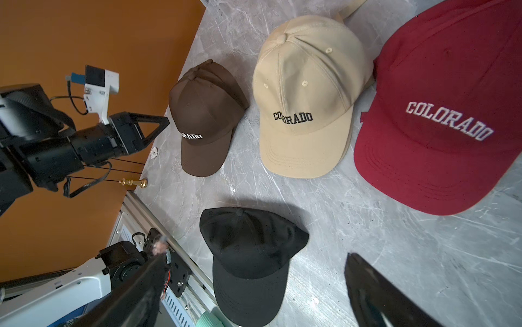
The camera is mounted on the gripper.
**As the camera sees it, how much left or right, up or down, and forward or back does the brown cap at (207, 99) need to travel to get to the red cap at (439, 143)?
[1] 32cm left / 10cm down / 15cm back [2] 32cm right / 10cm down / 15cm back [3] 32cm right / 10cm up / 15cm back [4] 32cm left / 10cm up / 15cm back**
[2]

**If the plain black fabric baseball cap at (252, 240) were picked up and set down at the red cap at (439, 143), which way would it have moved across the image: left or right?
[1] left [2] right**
[2]

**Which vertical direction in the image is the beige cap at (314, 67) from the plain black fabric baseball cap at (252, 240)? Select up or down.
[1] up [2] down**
[1]

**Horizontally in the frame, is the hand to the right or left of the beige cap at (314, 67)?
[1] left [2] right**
[1]

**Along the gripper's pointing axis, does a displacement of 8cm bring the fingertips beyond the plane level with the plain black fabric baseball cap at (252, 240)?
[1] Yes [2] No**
[2]

